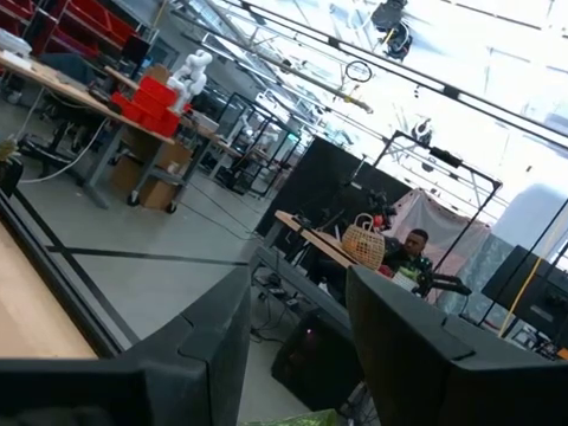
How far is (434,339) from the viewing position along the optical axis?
6.5cm

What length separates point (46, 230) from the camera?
7.303 feet

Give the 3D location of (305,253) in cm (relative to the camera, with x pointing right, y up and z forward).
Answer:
(16.2, -31.4, 295.1)

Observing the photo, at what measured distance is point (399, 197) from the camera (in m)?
3.69

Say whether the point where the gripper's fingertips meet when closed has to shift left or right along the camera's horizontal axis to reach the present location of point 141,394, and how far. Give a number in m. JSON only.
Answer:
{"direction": "left", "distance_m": 0.017}

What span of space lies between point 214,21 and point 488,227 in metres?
4.03

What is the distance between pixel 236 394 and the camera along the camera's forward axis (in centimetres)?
8.0

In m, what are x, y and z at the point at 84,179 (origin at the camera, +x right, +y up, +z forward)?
(-1.708, 0.288, 3.153)

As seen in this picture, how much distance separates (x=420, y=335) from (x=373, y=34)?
4.23 m

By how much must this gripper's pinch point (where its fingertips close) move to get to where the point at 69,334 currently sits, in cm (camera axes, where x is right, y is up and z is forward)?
(-25.2, -12.1, 31.3)

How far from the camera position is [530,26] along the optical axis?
9.280 feet

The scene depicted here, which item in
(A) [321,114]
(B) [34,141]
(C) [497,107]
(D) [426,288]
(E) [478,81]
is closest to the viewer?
(D) [426,288]

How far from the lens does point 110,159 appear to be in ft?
10.83

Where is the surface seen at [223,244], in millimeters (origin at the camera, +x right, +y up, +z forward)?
(-674, -344, 4151)

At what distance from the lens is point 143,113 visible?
287.8cm

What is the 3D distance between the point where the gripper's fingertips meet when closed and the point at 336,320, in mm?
2429

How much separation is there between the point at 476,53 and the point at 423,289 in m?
2.16

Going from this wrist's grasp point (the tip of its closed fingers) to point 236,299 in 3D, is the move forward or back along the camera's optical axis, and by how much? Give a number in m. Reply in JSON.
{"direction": "back", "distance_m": 0.029}

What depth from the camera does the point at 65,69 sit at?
2.86 metres

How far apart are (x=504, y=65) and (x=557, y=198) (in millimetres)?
1185

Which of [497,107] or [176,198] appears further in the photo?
[176,198]

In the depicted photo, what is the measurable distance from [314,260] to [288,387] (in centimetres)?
91.2

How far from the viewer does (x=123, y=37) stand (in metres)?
4.48

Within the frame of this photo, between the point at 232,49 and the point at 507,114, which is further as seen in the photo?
the point at 232,49

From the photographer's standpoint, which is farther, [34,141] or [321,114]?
[321,114]

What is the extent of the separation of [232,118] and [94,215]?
267.7cm

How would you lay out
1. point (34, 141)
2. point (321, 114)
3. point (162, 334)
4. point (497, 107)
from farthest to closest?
point (321, 114) → point (497, 107) → point (34, 141) → point (162, 334)
